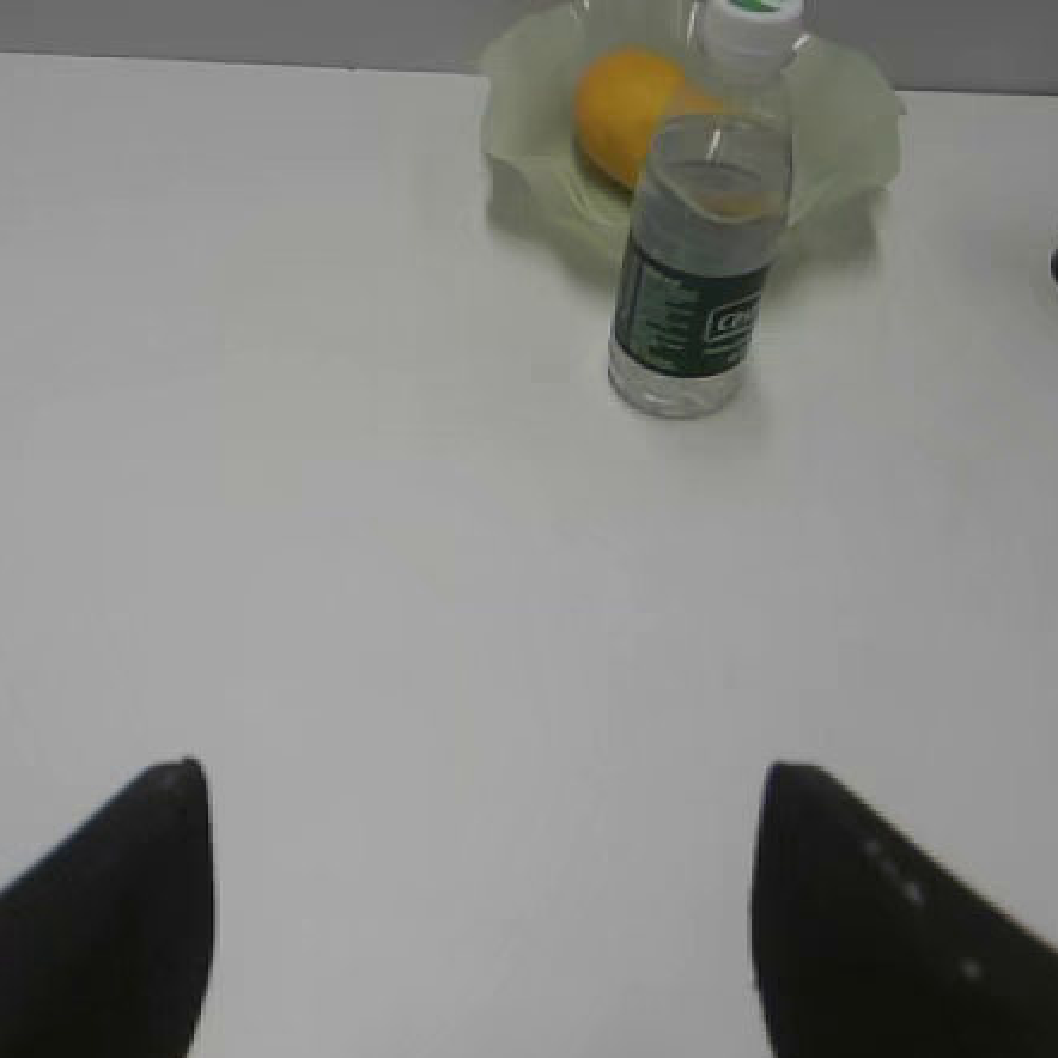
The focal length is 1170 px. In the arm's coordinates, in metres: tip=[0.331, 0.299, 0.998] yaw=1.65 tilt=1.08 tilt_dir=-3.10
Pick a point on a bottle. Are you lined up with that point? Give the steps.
Bottle: at (712, 190)
Spot straight below the gripper: below the image
Error right in the image: about 0.098 m
Error up in the image: about 0.326 m
Image right, in the arm's axes = (cos(yaw), sin(yaw)) = (cos(1.65), sin(1.65)) = (-0.079, 0.997)
Image up, in the arm's axes = (-sin(yaw), cos(yaw)) = (-0.997, -0.079)
Move = error right * image right + error up * image up = 0.098 * (-0.079, 0.997) + 0.326 * (-0.997, -0.079) = (-0.333, 0.072) m
Target = tip + move = (0.331, 0.299) + (-0.333, 0.072) = (-0.002, 0.371) m
Distance to move = sqrt((-0.333)^2 + 0.072^2) = 0.341 m
Lined up (within 0.02 m)? 0.341 >= 0.02, so no
